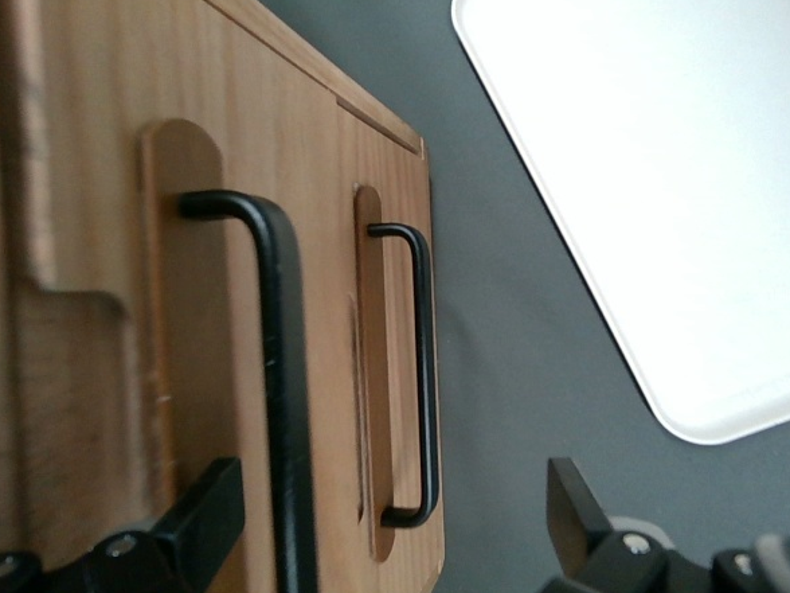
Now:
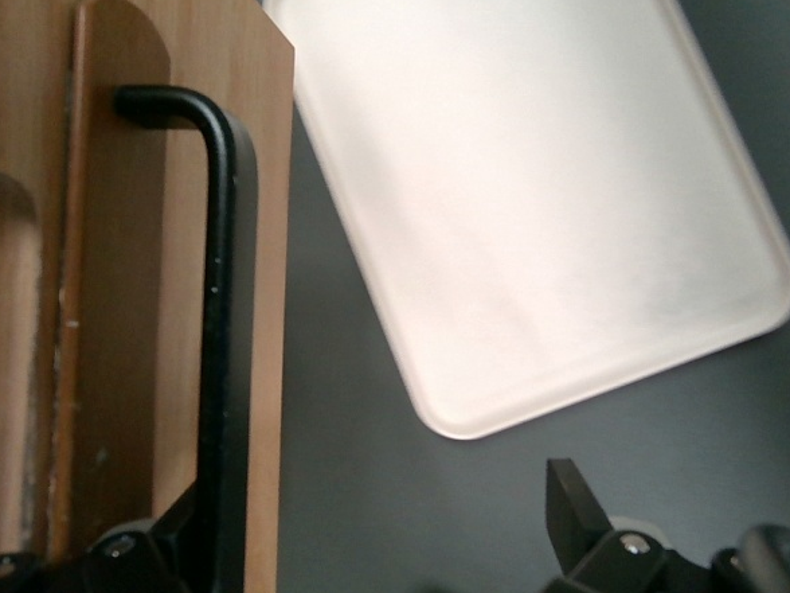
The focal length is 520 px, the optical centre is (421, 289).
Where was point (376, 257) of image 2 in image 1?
[601, 263]
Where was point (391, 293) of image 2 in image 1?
[619, 299]
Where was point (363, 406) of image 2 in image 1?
[595, 414]
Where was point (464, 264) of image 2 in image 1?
[699, 264]
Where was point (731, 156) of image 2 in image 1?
out of view
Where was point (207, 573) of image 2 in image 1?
on the gripper
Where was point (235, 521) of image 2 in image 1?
on the gripper
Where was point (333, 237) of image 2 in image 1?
[552, 245]
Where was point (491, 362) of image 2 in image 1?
[736, 364]
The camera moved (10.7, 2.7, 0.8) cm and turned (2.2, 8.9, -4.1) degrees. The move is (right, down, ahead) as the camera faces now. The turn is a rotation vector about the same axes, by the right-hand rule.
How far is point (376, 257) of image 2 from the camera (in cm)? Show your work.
In image 1: (601, 263)
Lens distortion: small
Corrected for the turn = (601, 263) rotated by (-2.2, -8.9, 4.1) degrees = (515, 293)
Parallax in x = 515 - 376 = 139 px
Pixels from centre = 515 - 421 = 94 px
Depth = (focal length · move right - pixels from centre · move ahead) / parallax = (520 · 10.7 - 94 · 0.8) / 139 = (5564 - 75.2) / 139 = 5488.8 / 139 = 39.5 cm
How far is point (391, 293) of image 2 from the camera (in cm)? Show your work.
In image 1: (619, 299)
Lens distortion: small
Corrected for the turn = (619, 299) rotated by (-2.2, -8.9, 4.1) degrees = (530, 329)
Parallax in x = 530 - 391 = 139 px
Pixels from centre = 530 - 421 = 109 px
Depth = (focal length · move right - pixels from centre · move ahead) / parallax = (520 · 10.7 - 109 · 0.8) / 139 = (5564 - 87.2) / 139 = 5476.8 / 139 = 39.4 cm
